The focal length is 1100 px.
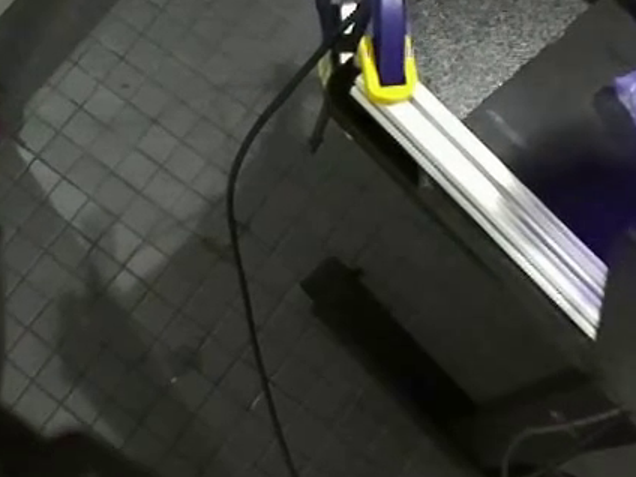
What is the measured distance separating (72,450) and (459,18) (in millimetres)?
645

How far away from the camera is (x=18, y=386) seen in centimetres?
160.9

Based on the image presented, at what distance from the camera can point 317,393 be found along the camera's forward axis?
164.2cm

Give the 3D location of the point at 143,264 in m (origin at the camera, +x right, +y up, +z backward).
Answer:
(-0.267, -0.041, -1.674)

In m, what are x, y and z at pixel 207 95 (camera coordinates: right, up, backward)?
(-0.176, 0.230, -1.755)

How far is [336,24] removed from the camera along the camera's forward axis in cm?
73.2

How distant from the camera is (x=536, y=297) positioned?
65.5 cm

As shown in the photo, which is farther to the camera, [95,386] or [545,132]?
[95,386]

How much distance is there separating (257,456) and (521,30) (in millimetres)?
1028

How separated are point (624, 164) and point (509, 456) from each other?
0.807m

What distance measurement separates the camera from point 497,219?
64.1 centimetres

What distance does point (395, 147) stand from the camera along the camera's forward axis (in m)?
0.671

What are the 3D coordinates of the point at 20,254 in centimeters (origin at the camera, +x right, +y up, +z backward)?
(-45.9, -2.7, -166.3)

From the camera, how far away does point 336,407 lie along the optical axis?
1.639 metres

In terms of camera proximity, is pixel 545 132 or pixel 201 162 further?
pixel 201 162

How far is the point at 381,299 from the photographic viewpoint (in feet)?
5.530

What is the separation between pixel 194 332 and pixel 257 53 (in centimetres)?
46.6

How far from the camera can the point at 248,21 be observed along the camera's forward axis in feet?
5.884

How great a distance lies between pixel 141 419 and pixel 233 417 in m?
0.133

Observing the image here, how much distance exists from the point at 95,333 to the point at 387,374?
1.414 ft
